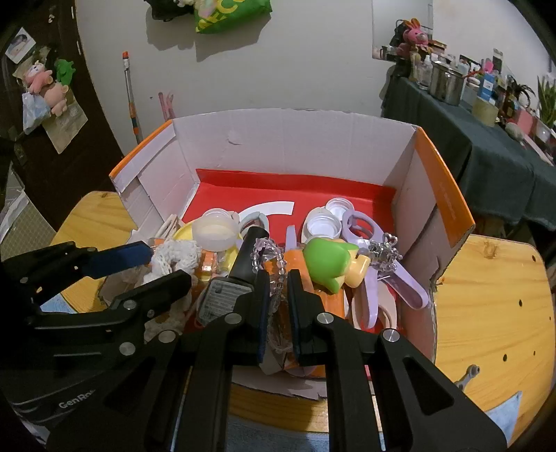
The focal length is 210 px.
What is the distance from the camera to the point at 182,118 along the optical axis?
8.53 inches

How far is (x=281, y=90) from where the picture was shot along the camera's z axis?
2.946 ft

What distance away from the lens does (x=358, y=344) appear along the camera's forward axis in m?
0.066

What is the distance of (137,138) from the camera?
1.102 meters

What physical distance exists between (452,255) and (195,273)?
0.177 meters

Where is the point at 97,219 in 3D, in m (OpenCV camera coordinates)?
(-0.333, -0.004, 0.296)

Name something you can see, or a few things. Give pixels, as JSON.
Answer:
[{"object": "clear bead bracelet", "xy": [269, 256]}, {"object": "bead string", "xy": [275, 278]}]

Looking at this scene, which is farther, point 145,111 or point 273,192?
point 145,111

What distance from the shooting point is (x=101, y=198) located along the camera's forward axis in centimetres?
33.9

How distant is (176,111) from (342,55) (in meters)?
0.945

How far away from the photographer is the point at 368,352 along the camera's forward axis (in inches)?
2.45

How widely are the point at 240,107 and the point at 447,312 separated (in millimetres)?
1153

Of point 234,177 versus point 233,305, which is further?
point 234,177

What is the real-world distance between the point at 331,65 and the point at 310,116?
84.6 centimetres

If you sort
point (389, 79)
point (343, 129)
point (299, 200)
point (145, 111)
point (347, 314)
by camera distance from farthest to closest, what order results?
1. point (145, 111)
2. point (389, 79)
3. point (299, 200)
4. point (343, 129)
5. point (347, 314)

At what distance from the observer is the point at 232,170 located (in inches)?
10.40

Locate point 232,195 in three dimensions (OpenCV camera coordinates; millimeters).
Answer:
(-56, -34, 274)

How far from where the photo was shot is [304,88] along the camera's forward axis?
0.870 meters
